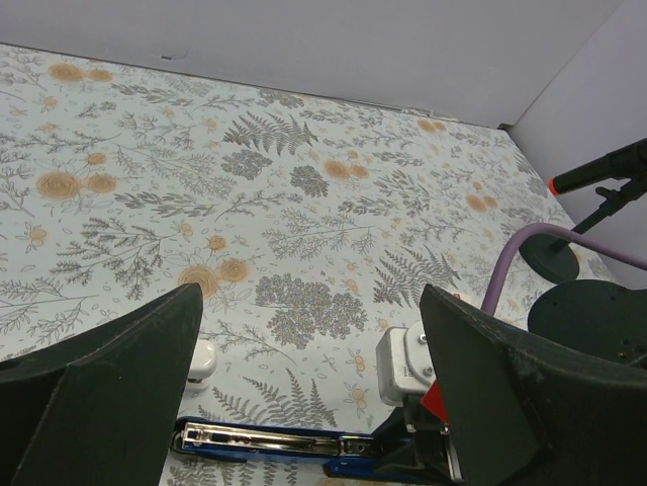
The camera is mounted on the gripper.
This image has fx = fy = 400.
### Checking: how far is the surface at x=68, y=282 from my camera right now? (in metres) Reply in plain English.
The camera is 0.361 m from the surface at x=68, y=282.

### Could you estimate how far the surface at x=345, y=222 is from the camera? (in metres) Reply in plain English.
About 0.538 m from the camera.

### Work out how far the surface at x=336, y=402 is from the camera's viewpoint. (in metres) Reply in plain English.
Approximately 0.384 m.

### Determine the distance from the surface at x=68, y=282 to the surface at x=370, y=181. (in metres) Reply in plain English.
It comes to 0.422 m.

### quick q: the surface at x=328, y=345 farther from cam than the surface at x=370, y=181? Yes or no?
No

